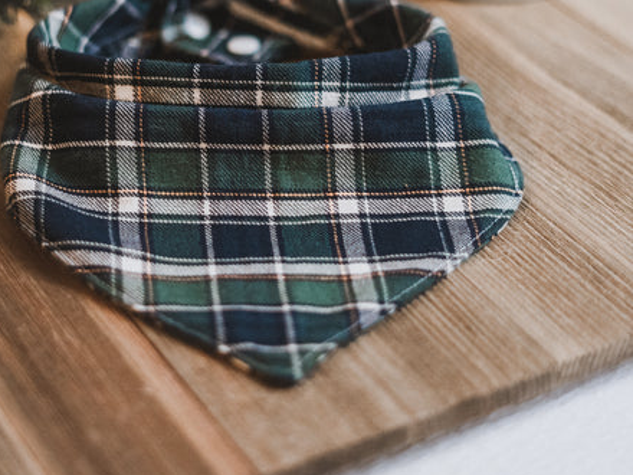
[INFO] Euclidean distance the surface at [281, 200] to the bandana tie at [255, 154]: 0.7in
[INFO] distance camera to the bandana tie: 18.8in
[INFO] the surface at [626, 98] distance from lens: 20.8in
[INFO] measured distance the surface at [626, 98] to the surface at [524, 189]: 2.7in
